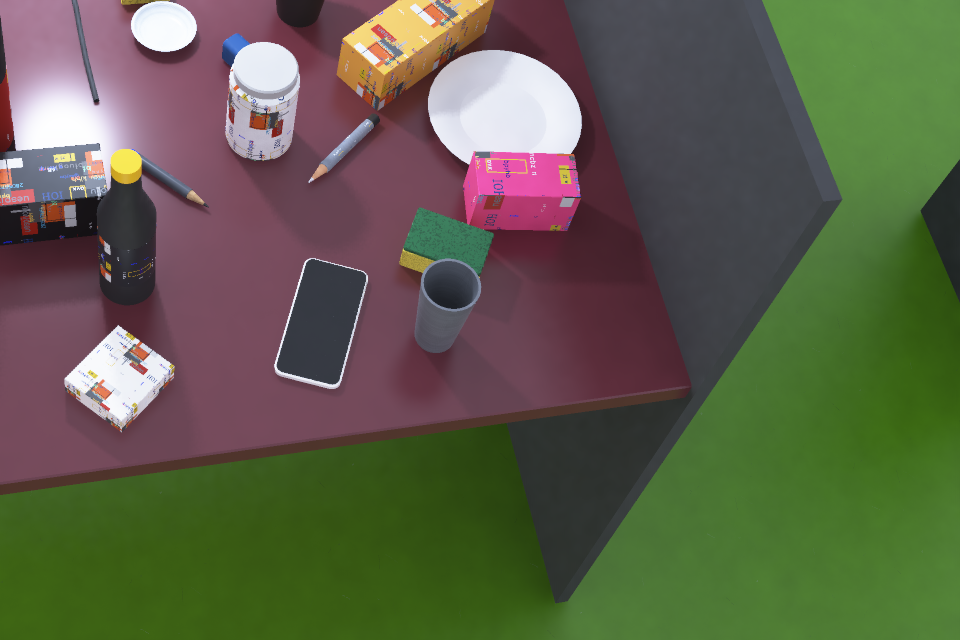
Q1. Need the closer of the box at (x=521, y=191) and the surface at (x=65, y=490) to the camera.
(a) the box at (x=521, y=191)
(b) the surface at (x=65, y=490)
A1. a

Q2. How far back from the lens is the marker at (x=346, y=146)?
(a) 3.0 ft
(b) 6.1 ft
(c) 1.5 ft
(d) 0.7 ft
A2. b

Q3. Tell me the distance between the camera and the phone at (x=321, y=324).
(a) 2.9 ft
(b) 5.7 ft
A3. b

